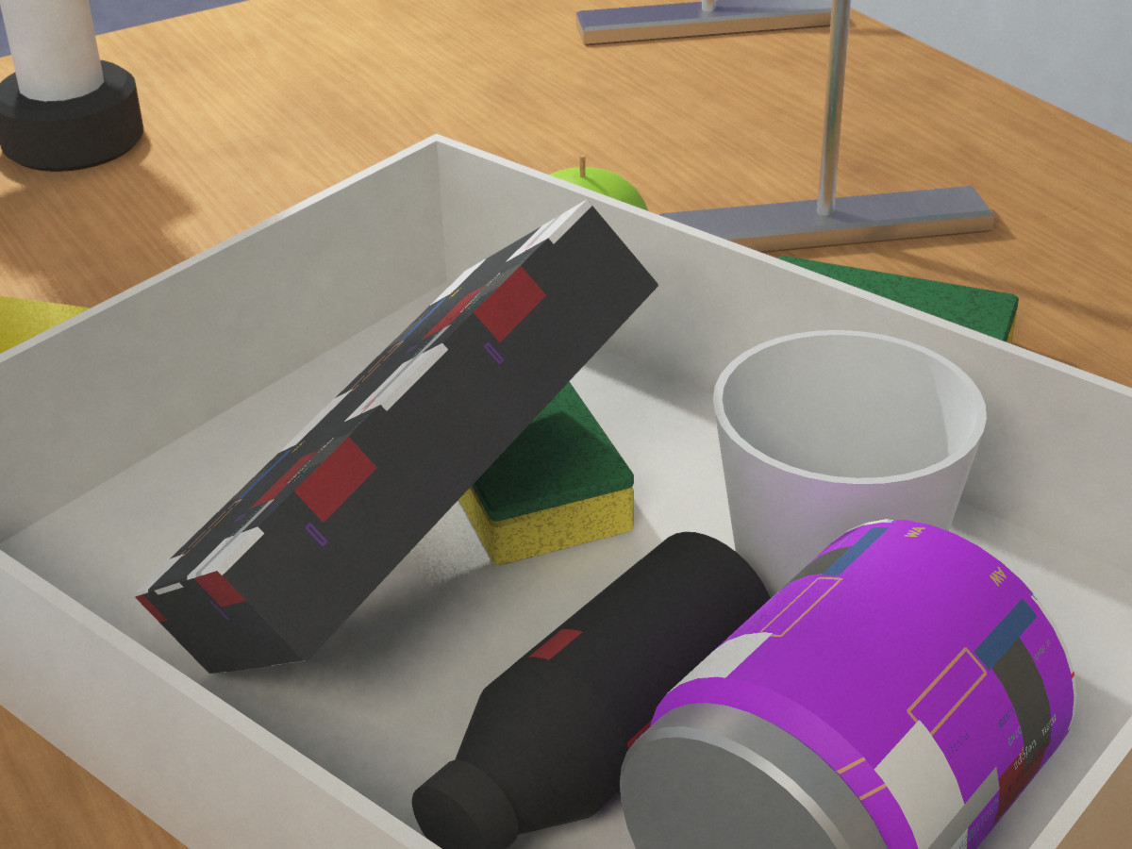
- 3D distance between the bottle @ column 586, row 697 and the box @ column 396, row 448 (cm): 9.5
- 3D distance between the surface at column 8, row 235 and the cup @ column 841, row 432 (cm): 45.8
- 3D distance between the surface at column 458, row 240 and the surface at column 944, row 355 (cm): 24.8
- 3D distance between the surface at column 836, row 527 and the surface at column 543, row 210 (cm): 25.0
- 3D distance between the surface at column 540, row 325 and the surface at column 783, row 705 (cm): 16.7
